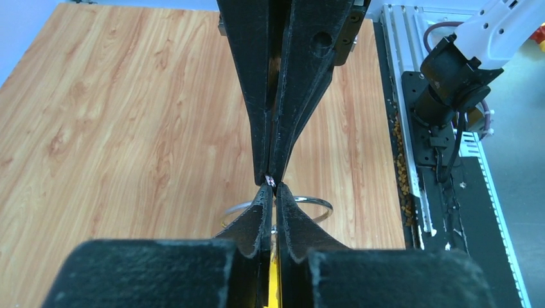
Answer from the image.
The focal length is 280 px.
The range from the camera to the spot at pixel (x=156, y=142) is 45.7cm.
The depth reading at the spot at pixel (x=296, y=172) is 43.6cm.
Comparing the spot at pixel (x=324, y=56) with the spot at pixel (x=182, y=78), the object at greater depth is the spot at pixel (x=182, y=78).
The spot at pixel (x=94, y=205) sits 40.6cm from the camera.
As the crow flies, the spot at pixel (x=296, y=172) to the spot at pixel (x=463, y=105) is 25.8cm.
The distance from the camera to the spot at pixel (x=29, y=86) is 50.8cm.
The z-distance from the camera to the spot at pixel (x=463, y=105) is 39.2cm.
